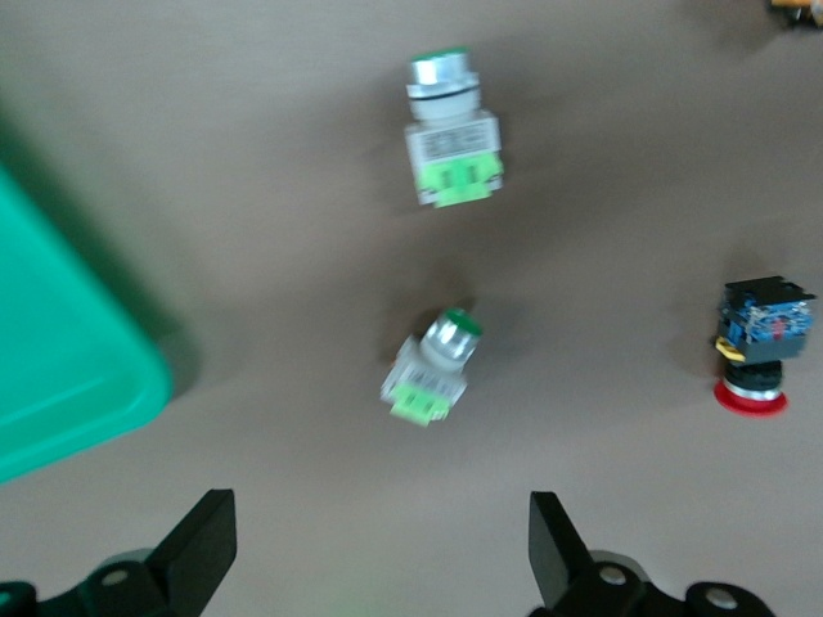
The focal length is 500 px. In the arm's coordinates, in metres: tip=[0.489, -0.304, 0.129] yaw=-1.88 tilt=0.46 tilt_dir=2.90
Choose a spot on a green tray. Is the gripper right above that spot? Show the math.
Green tray: at (84, 379)
Going straight down, the gripper lands at: (386, 301)
Error right in the picture ~ -0.181 m
Error up in the picture ~ -0.044 m
Picture right, in the arm's axes = (cos(yaw), sin(yaw)) = (cos(-1.88), sin(-1.88)) = (-0.304, -0.953)
Picture up, in the arm's axes = (-sin(yaw), cos(yaw)) = (0.953, -0.304)
Move = error right * picture right + error up * picture up = -0.181 * (-0.304, -0.953) + (-0.044) * (0.953, -0.304) = (0.013, 0.186) m
Target = tip + move = (0.489, -0.304) + (0.013, 0.186) = (0.502, -0.118) m
Distance to move = sqrt(0.013**2 + 0.186**2) = 0.186 m
Lined up (within 0.02 m)? 0.186 >= 0.02, so no
